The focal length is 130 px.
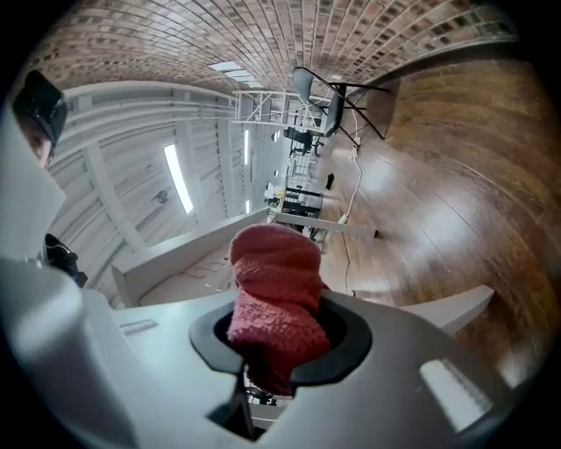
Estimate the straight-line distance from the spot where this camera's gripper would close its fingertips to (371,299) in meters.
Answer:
0.899

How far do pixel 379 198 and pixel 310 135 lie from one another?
319.0 cm

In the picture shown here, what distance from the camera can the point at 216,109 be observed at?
220.9cm

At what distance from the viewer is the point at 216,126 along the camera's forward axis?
2.920m

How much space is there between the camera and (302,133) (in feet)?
10.371

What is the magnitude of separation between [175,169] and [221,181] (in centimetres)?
254.5

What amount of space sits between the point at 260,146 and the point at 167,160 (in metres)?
3.478

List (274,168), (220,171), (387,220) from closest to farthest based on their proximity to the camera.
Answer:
(387,220), (220,171), (274,168)

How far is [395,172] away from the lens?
0.655 metres

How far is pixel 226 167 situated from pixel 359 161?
3750mm

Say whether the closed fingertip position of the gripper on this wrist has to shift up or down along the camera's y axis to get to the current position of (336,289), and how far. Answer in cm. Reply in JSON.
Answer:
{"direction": "down", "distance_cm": 61.0}

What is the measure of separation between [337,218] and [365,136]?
38.13 inches

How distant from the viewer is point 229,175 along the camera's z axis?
3863 mm

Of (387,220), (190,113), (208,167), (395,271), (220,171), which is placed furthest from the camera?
(220,171)

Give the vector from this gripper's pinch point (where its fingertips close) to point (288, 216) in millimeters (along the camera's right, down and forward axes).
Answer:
(39, -85, 685)

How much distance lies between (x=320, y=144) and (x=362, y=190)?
2915 millimetres

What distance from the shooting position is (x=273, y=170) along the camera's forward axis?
455.8cm

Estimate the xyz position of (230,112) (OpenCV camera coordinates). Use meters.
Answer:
(-1.368, -2.795, 2.700)

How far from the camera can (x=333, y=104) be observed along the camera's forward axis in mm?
842

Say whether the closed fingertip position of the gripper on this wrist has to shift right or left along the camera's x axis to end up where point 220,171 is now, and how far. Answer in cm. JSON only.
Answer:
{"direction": "left", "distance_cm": 197.7}

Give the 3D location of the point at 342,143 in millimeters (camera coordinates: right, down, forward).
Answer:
(860, -1143, 1682)

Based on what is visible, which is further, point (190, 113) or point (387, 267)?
point (190, 113)

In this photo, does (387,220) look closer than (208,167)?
Yes

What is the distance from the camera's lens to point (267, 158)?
14.389ft

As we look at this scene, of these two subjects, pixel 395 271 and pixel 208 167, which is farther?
pixel 208 167

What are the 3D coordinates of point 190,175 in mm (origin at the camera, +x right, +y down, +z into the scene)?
(-2008, -990, 2446)

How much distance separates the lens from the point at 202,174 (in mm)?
3035
